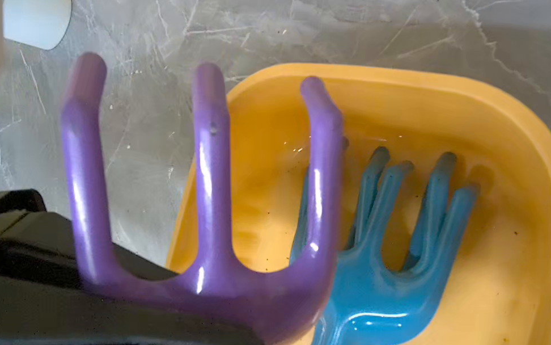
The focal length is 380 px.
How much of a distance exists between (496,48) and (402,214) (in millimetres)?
90

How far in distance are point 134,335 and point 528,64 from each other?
0.21m

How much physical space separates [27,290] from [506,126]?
158mm

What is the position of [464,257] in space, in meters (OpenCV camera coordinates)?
(0.092, 0.039, 0.188)

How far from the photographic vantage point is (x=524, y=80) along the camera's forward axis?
193 millimetres

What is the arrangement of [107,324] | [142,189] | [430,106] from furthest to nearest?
1. [142,189]
2. [430,106]
3. [107,324]

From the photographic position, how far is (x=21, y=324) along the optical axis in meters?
0.09

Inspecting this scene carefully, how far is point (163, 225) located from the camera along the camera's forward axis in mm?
302

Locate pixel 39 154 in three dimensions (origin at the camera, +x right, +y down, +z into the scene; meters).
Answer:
(-0.264, -0.018, 0.422)

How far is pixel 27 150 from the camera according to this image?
1.440 feet

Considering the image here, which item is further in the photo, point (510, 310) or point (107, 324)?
point (510, 310)

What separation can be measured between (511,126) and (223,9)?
23.7 centimetres

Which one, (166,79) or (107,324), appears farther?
(166,79)

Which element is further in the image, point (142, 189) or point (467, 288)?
point (142, 189)

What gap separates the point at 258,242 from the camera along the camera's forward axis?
0.814ft

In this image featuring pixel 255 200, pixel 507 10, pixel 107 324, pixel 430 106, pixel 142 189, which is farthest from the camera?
pixel 142 189

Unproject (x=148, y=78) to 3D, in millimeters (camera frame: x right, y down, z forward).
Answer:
(-113, -76, 343)

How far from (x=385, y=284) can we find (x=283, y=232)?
82 millimetres

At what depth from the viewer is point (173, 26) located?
0.34 meters

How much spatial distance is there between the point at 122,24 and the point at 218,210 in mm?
337

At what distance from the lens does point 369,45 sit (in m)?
0.24

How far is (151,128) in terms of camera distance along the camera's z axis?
0.33 m

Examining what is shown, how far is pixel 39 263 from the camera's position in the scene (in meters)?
0.11
